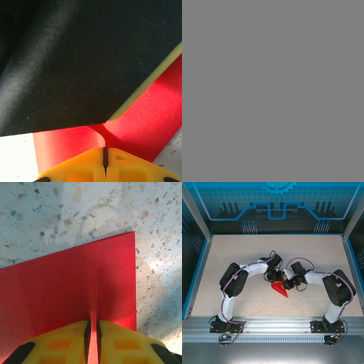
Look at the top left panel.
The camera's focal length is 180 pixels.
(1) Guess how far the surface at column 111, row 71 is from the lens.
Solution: around 4.6cm
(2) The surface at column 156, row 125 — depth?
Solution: around 8.6cm
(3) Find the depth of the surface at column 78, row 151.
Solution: around 10.4cm
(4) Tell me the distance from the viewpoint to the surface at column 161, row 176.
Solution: around 6.1cm
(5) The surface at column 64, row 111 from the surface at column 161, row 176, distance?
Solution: around 4.1cm
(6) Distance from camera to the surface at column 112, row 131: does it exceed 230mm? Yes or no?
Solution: no
